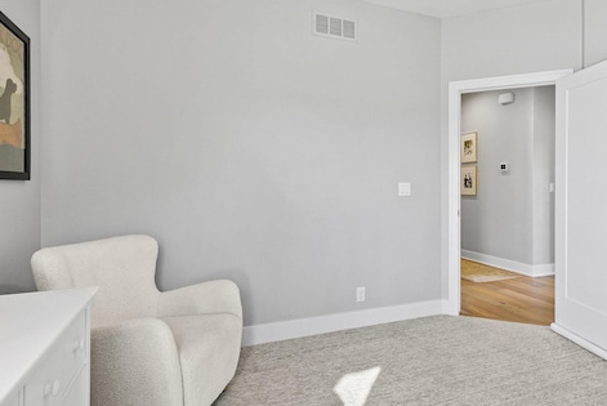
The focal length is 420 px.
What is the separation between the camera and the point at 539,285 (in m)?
4.50

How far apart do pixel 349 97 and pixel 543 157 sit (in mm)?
3142

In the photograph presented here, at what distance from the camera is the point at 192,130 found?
9.37 feet

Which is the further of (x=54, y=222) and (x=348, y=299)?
(x=348, y=299)

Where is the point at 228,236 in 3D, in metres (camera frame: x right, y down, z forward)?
(-0.50, 0.23, 2.96)

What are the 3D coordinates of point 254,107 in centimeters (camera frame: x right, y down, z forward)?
(-34, -68, 299)

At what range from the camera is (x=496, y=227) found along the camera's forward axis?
17.9ft

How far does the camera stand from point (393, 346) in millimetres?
2903

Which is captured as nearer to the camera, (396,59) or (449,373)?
(449,373)

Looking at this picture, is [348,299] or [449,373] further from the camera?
[348,299]

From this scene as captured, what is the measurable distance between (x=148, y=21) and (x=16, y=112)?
100cm

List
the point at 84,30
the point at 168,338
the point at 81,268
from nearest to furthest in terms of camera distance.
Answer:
the point at 168,338 → the point at 81,268 → the point at 84,30

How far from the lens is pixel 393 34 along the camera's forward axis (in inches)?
132

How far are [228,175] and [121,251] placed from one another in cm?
85

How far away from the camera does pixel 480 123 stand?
581 centimetres

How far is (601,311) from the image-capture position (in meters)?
2.64

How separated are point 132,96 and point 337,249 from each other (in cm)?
177

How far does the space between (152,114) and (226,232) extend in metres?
0.90

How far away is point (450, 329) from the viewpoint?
320cm

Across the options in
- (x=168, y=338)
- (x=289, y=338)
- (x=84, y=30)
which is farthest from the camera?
(x=289, y=338)

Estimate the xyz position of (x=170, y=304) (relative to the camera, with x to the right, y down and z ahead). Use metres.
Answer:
(-0.73, 0.57, 2.45)

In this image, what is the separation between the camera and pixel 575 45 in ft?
9.64

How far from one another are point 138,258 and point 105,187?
55 centimetres
